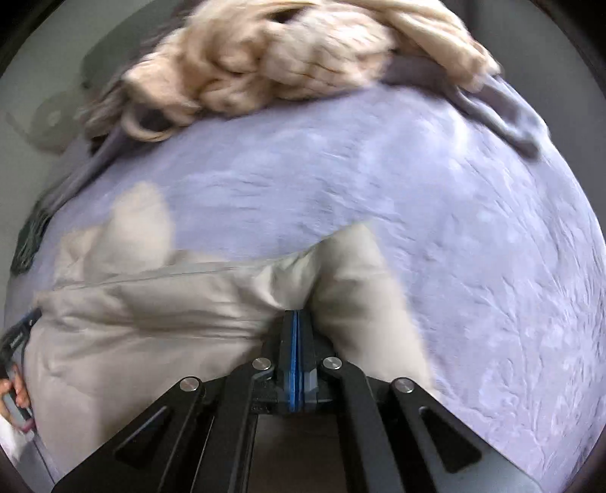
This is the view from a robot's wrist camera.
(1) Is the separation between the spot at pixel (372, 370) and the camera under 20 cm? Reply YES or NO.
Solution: YES
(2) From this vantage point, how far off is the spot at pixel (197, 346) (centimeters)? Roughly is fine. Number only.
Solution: 12
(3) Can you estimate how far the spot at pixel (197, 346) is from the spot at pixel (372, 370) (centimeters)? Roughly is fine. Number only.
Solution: 9
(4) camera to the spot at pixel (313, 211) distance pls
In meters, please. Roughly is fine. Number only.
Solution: 0.20
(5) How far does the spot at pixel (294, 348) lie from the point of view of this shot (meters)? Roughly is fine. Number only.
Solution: 0.09
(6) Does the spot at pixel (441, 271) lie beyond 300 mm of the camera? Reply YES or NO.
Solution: NO
